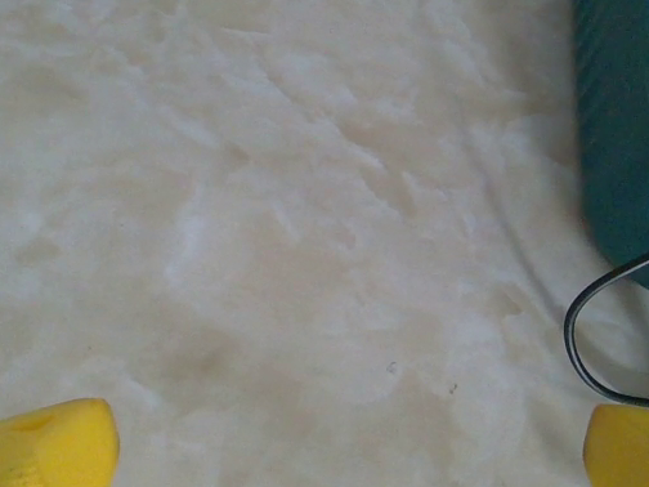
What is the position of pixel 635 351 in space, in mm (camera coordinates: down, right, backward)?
(42, 122, -191)

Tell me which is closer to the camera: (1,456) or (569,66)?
(1,456)

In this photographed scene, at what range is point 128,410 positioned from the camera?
0.161 meters

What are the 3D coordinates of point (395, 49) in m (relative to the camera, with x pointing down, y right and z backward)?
(-0.093, 0.034, -0.241)

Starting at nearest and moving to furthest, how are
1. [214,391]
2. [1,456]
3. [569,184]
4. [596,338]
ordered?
[1,456], [214,391], [596,338], [569,184]

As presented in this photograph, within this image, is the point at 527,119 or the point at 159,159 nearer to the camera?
the point at 159,159

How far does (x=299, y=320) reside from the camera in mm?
180

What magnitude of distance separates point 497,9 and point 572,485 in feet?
0.745

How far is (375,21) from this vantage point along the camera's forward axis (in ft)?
0.810

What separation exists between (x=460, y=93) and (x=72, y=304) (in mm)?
184

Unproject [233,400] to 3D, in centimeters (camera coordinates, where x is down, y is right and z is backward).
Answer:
(5.1, -2.9, -16.6)

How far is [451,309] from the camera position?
0.189 metres

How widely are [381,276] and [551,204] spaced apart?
0.282 ft

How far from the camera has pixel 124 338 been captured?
0.170 metres

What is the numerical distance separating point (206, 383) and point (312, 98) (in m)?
0.126

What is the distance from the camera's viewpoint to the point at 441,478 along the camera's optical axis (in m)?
0.164

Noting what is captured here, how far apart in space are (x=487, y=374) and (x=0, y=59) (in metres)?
0.227

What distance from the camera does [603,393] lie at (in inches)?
7.13

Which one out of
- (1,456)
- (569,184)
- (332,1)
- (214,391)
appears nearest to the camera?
(1,456)

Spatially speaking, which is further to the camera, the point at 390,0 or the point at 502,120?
the point at 390,0

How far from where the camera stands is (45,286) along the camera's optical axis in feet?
0.569

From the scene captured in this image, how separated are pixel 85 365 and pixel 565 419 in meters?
0.165

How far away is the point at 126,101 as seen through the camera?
209 mm
